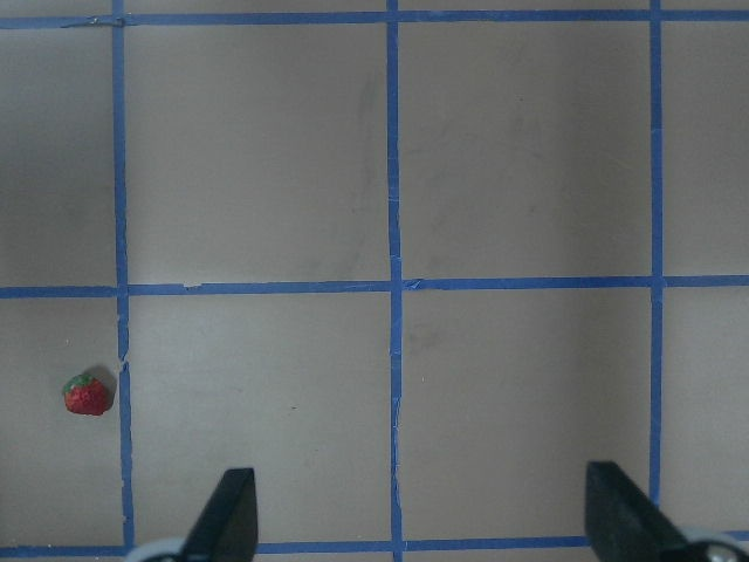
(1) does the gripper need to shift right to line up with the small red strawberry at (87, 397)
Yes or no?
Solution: no
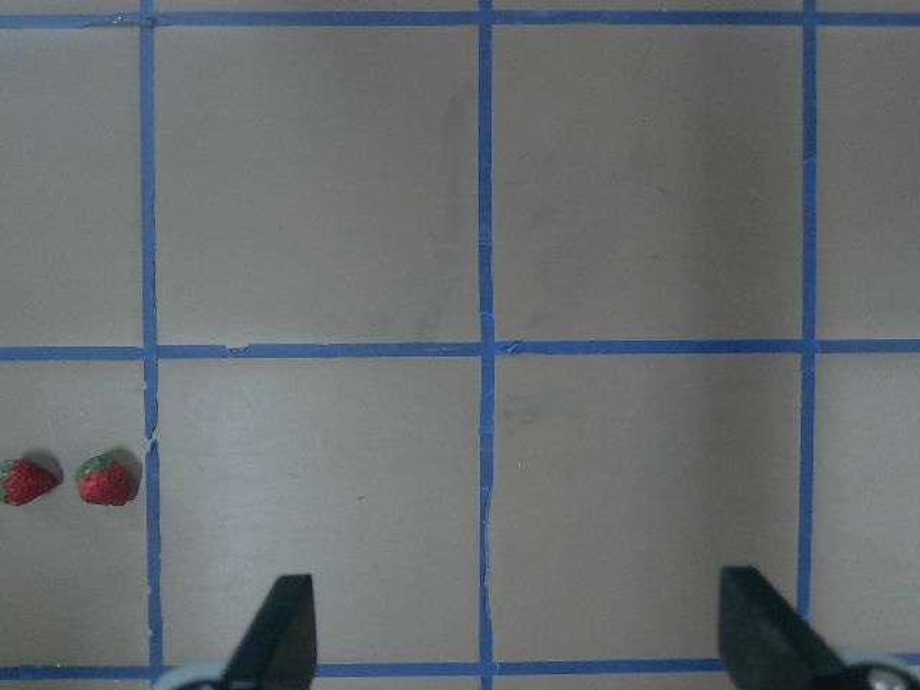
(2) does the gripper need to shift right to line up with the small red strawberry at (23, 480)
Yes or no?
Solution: no
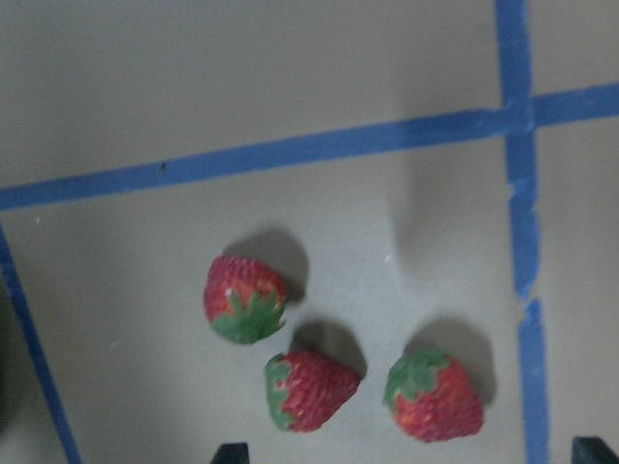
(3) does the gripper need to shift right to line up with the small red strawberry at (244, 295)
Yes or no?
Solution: no
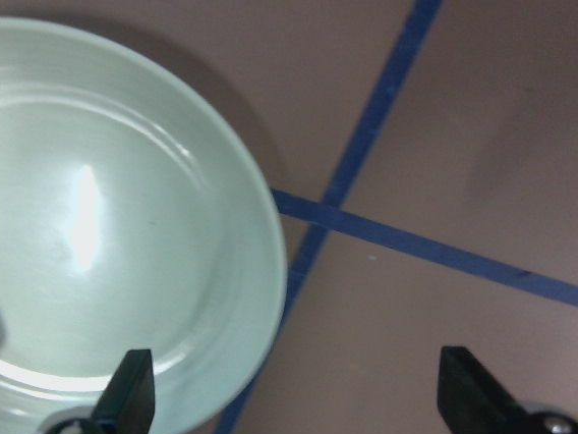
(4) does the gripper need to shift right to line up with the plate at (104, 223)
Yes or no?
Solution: no
